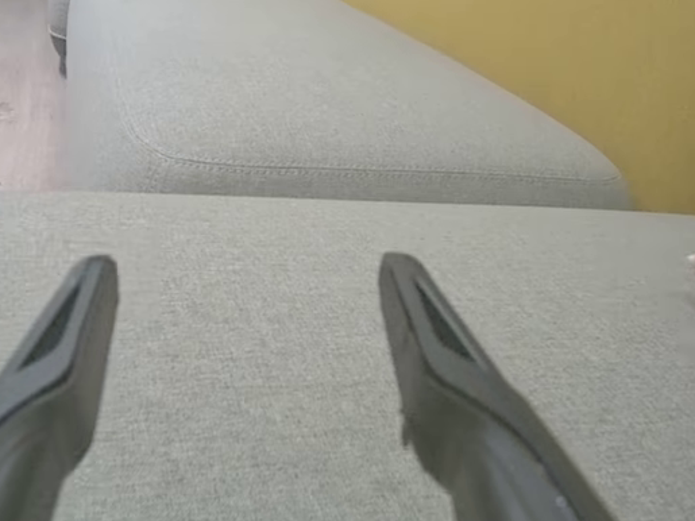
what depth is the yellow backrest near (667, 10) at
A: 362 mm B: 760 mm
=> B
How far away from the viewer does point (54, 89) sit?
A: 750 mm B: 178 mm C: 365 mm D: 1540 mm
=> D
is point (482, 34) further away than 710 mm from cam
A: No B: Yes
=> B
